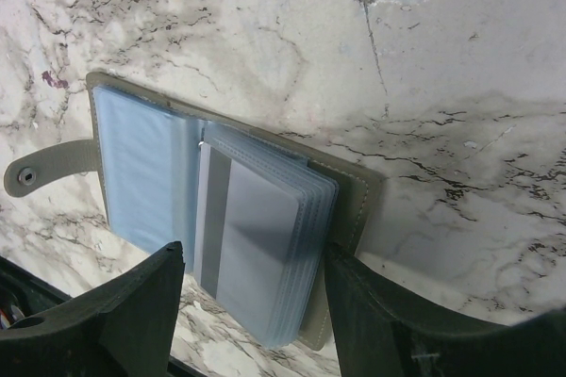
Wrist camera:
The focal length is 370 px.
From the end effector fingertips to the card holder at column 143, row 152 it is 79 millimetres.
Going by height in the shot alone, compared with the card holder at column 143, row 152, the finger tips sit lower.
